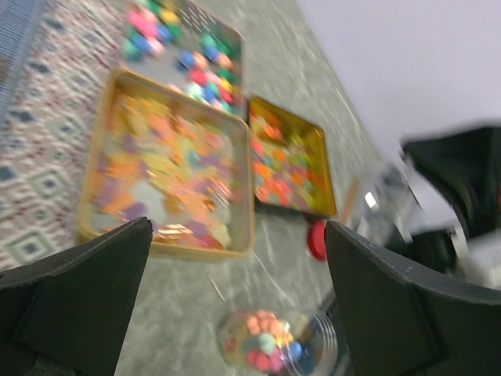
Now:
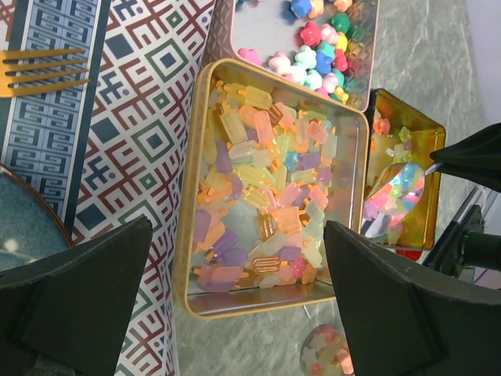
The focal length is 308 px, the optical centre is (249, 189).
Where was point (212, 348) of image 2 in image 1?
hidden
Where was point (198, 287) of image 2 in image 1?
hidden
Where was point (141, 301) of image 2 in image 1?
[41, 250]
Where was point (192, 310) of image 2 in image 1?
[80, 234]
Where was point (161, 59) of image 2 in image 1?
[73, 78]
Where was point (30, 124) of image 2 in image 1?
out of view
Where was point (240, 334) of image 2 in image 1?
[146, 302]
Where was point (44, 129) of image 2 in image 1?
out of view
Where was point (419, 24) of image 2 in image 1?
[297, 84]
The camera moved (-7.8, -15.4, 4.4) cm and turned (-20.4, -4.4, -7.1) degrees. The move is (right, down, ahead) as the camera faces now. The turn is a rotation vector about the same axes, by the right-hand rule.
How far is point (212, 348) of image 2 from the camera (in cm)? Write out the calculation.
Match in image 1: hidden, so can't triangulate
Depth by eye ≈ 27.6 cm
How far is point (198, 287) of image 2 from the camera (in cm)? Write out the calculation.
Match in image 1: hidden, so can't triangulate
Depth by eye ≈ 25.5 cm
